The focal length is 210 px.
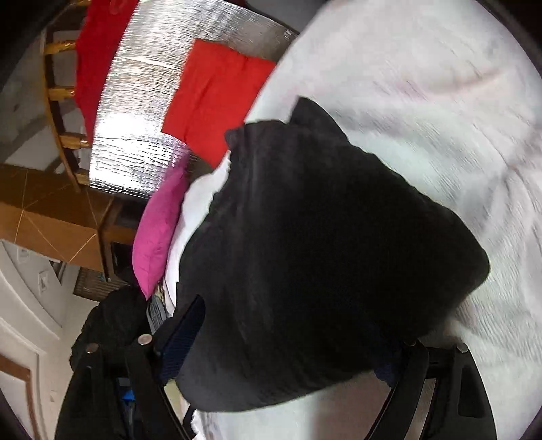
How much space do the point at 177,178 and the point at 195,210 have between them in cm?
24.1

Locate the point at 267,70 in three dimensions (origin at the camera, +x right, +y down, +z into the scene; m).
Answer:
(-0.021, -0.472, 0.445)

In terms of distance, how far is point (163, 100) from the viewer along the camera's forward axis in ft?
1.94

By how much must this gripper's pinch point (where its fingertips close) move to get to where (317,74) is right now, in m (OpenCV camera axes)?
(0.050, -0.232, 0.060)

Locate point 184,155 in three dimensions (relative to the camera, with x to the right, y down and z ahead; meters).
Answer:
(-0.396, -0.361, 0.804)

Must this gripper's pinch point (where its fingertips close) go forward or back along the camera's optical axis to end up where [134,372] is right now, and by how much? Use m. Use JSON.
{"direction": "back", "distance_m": 0.078}

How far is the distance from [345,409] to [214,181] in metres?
0.55

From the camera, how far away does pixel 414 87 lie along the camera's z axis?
0.09 meters

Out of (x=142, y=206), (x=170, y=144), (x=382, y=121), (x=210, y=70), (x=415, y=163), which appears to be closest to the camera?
(x=415, y=163)

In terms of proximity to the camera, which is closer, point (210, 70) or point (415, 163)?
point (415, 163)

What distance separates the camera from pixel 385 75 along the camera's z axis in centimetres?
11.1

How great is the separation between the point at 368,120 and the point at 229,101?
52.2cm

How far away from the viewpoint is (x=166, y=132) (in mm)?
667

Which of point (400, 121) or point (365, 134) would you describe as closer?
point (400, 121)

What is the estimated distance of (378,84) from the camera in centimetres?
11.7

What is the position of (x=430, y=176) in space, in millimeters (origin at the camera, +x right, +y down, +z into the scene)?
(85, -34, 87)

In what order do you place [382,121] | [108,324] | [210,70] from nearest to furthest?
[382,121] → [210,70] → [108,324]

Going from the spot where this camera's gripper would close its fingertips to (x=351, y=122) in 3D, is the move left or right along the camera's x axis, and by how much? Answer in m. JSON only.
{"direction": "right", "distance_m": 0.062}

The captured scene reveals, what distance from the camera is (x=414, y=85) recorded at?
0.296 feet

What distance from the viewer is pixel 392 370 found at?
62mm

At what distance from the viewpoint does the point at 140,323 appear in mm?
621

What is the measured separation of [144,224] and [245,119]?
45.1 cm

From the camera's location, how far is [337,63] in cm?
16.3

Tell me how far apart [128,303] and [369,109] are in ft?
2.97

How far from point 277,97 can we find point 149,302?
79.4 cm

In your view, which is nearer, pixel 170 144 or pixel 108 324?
pixel 108 324

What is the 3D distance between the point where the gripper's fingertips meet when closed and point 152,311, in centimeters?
74.2
